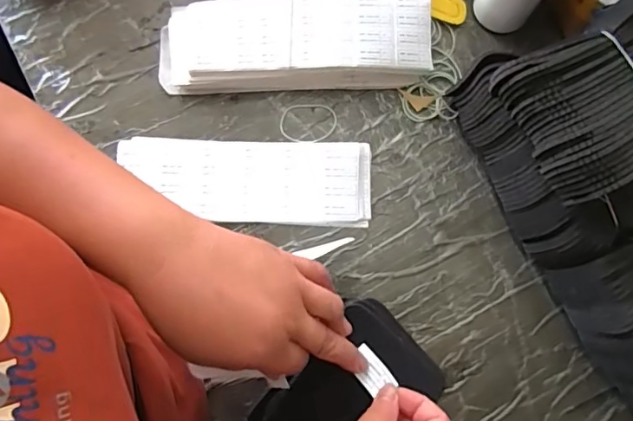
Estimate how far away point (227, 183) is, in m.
0.522
